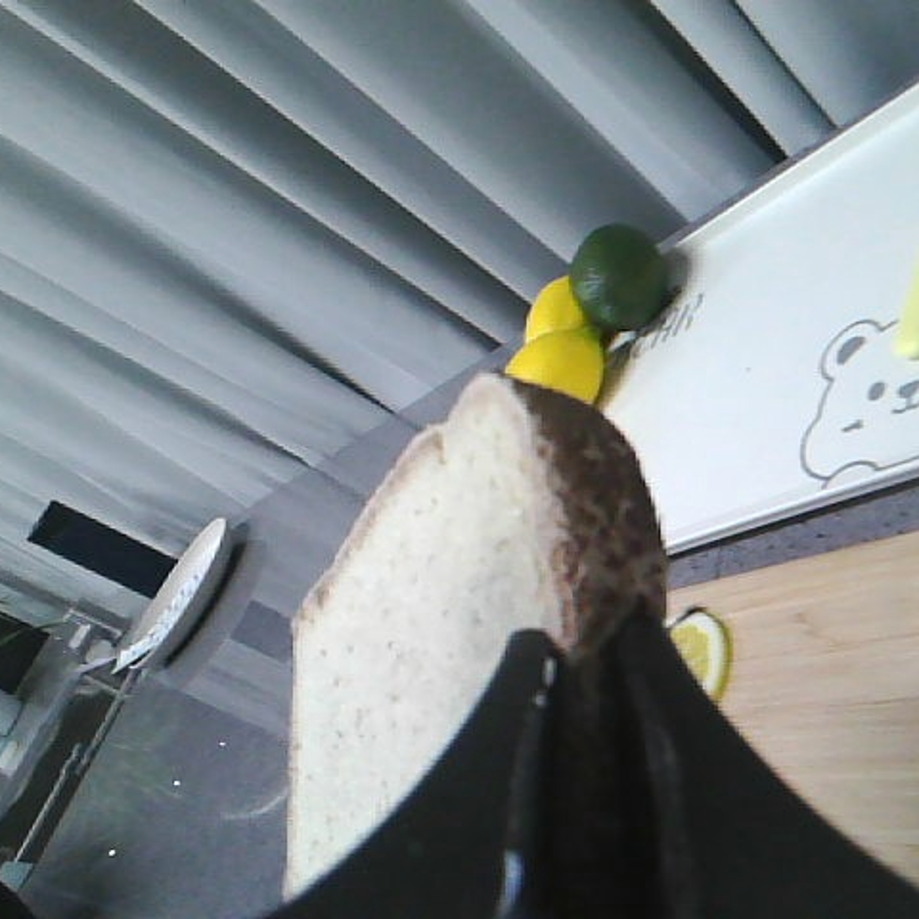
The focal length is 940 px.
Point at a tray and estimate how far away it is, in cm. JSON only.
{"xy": [761, 403], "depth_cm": 48.6}
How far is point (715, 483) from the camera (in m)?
0.475
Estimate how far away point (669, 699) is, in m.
0.092
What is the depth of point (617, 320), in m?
0.621
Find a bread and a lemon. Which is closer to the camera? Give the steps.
Bread: pixel (510, 521), depth ≈ 14.1 cm
Lemon: pixel (565, 358), depth ≈ 61.3 cm
Comparison: 14.1 < 61.3
Answer: bread
